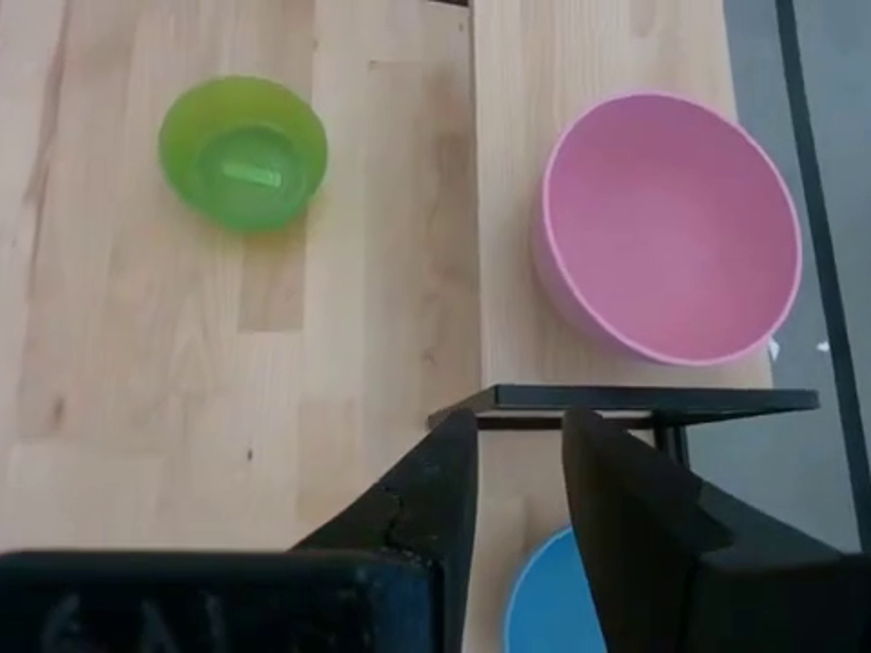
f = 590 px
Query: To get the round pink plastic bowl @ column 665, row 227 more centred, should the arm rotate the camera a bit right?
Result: yes
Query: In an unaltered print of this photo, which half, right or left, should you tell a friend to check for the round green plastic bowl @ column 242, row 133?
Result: left
